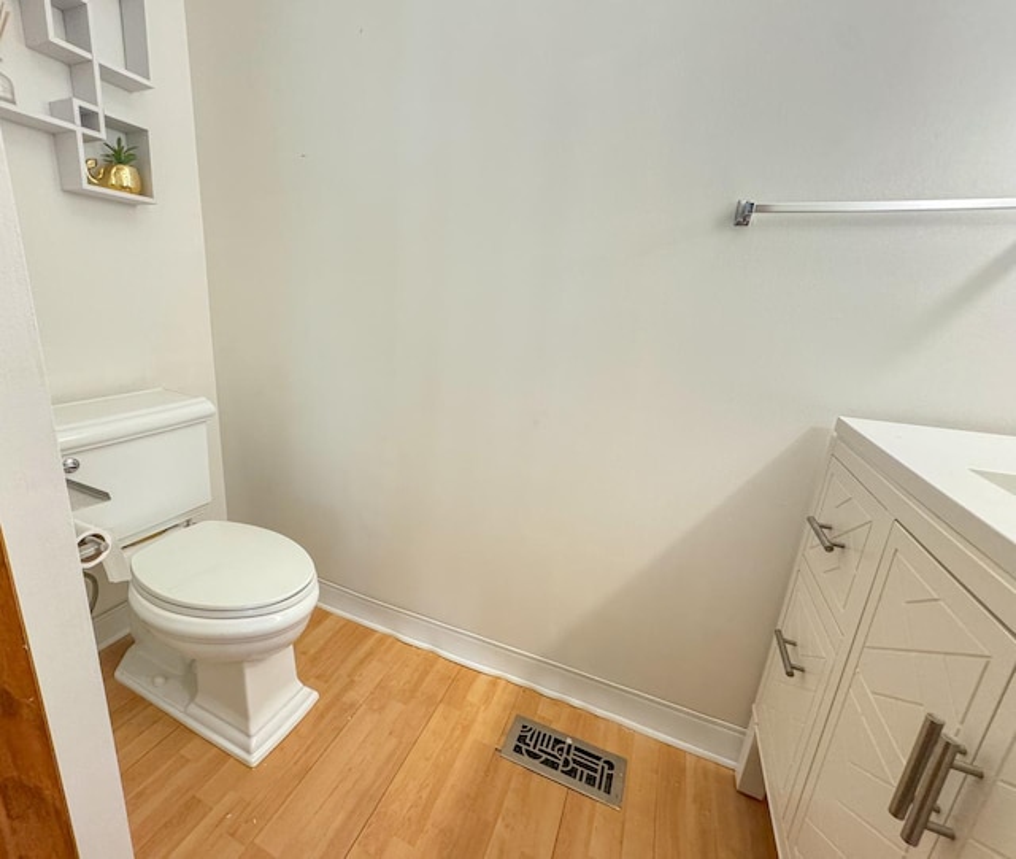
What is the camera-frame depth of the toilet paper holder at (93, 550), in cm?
94.0
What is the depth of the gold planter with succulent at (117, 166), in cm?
128.1
